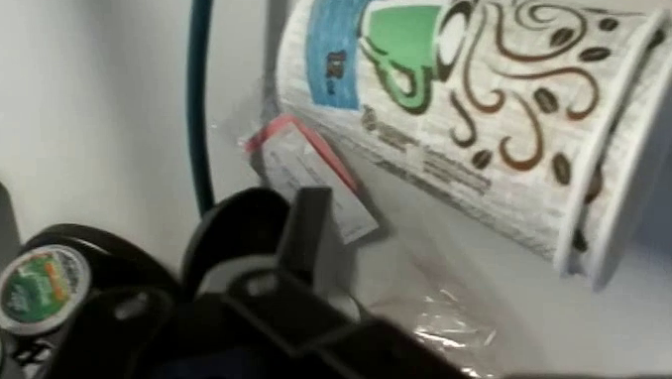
how far away is pixel (472,283) from the camera in this shot
Report lengths in m. 0.335 m
how far away is pixel (137,305) from the camera in this shot
Report lengths in m. 0.110 m
how far away is pixel (61,304) from the camera in this shot
Report lengths in m. 0.397 m
